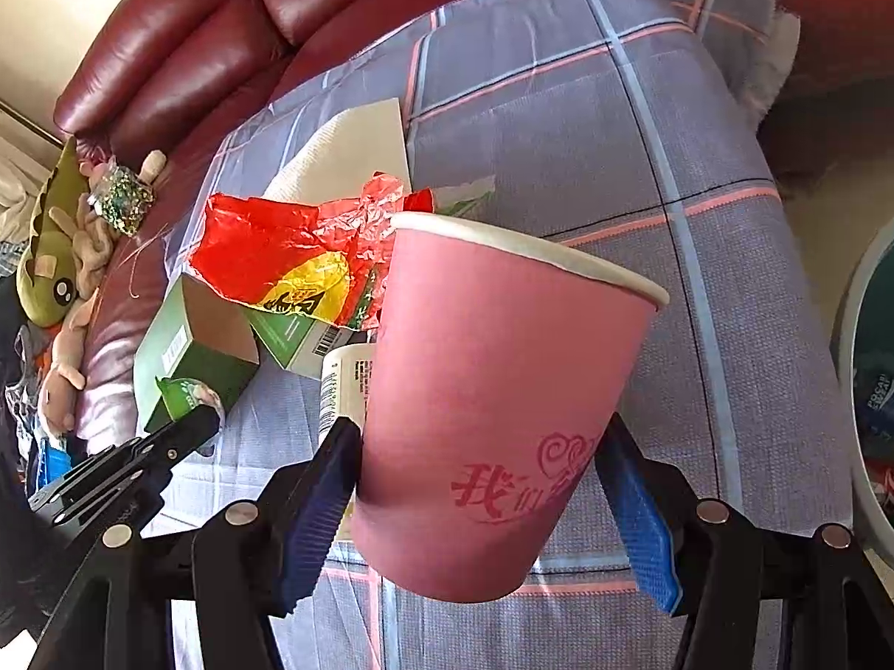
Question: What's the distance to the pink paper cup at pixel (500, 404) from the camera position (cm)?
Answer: 8.4 cm

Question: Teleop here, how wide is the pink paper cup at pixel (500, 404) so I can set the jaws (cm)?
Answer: 5.4 cm

